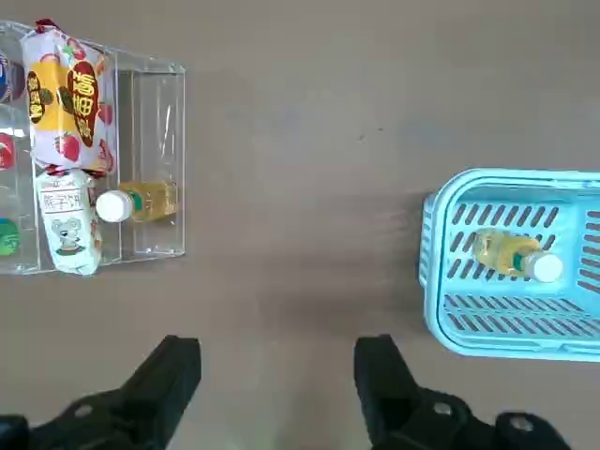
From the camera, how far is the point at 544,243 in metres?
0.607

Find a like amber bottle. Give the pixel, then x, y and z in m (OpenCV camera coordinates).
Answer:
(142, 201), at (-0.227, -0.039, 0.510)

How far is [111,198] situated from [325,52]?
394mm

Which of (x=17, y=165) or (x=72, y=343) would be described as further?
(x=72, y=343)

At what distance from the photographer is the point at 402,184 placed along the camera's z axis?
0.607 m

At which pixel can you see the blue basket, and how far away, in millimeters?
(506, 323), 507 millimeters

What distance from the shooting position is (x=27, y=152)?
0.474 m

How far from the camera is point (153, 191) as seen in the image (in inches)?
21.33

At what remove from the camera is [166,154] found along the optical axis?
2.019 feet

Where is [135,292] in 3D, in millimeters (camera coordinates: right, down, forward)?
(-302, 114, 651)

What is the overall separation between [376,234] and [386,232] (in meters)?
0.018

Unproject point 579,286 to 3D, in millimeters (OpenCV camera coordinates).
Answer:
(452, 94, 586)

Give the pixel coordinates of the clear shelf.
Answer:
(155, 94)

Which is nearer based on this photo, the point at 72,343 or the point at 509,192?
the point at 509,192

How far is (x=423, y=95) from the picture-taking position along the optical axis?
0.586 m

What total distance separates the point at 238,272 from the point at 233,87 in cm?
31.2

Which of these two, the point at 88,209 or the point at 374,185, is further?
the point at 374,185

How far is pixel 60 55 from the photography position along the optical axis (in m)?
0.438

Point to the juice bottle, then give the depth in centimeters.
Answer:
[516,256], 49.7 centimeters

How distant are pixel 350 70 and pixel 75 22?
45.8cm

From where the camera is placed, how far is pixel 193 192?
62.3cm
